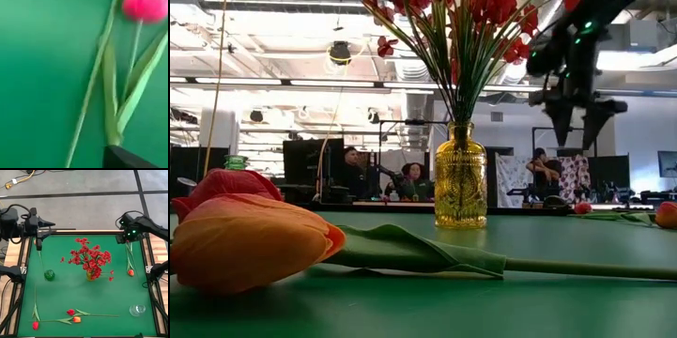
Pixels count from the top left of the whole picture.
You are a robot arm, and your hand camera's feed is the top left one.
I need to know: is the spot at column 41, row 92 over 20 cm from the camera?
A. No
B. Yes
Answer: B
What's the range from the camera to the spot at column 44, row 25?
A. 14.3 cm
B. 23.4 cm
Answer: B
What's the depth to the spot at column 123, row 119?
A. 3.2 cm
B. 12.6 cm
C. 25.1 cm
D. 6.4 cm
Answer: C
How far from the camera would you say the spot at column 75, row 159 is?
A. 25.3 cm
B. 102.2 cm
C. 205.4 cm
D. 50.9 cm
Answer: A
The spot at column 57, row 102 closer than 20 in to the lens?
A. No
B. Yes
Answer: B
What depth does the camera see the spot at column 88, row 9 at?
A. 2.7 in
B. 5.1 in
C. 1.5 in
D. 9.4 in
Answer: D
